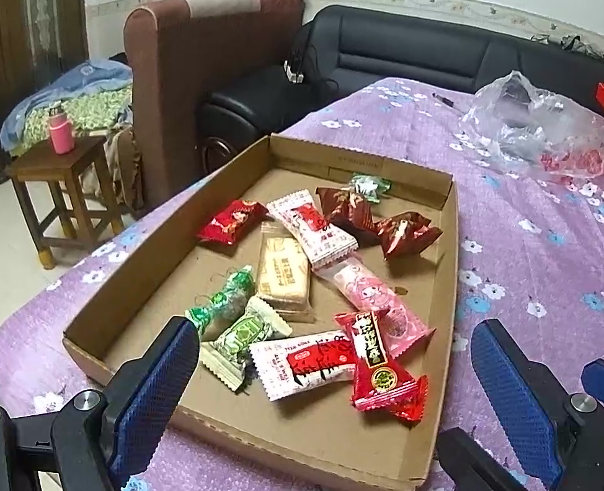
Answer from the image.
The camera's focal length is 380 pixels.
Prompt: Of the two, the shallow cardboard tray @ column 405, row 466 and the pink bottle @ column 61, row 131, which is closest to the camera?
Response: The shallow cardboard tray

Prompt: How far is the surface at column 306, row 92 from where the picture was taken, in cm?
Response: Around 156.1 cm

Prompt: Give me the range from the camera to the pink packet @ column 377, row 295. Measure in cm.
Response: Around 25.0 cm

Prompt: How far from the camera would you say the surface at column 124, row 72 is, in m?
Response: Around 2.044 m

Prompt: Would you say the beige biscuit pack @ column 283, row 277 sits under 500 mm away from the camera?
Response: Yes

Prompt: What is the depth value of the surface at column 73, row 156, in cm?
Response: Around 114.3 cm

